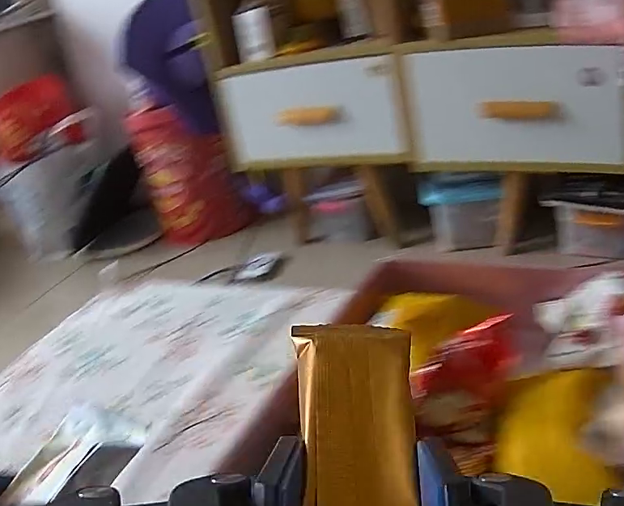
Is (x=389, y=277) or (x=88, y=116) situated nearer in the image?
(x=389, y=277)

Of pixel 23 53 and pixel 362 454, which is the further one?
pixel 23 53

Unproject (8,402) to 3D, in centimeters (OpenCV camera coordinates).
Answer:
(-23.8, 11.0, 41.7)

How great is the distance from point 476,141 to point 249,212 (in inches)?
25.02

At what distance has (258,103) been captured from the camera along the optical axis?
3.811ft

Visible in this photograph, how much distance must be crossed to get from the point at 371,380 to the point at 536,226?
105.6 cm

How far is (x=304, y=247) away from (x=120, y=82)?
0.838 m

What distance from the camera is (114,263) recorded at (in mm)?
1496

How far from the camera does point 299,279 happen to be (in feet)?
3.902

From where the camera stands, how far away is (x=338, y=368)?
5.50 inches

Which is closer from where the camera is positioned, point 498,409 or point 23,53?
point 498,409

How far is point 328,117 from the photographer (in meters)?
1.092

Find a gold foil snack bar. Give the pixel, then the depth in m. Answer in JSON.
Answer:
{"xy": [355, 434], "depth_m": 0.127}

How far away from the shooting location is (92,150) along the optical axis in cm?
161.1

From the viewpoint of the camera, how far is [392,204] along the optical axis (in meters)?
1.196

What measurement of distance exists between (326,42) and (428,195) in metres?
0.366

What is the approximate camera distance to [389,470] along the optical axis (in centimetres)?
12.1

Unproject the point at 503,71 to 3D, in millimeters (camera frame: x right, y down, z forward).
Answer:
(300, -297, 905)

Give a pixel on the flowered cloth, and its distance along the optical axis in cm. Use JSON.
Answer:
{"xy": [171, 362], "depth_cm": 41.6}
